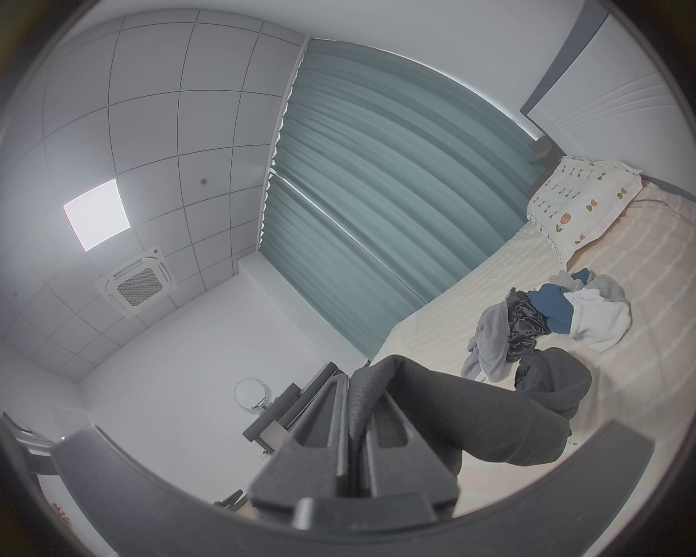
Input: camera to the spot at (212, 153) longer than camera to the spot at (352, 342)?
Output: no
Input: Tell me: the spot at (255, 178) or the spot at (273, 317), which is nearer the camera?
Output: the spot at (255, 178)
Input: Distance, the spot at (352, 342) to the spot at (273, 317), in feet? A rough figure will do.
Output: 5 ft
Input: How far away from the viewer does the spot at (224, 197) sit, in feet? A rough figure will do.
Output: 7 ft
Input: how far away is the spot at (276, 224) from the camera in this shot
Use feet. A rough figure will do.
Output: 9 ft
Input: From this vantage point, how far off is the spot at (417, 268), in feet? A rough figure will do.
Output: 6 ft
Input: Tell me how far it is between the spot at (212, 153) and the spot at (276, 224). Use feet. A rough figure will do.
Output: 5 ft
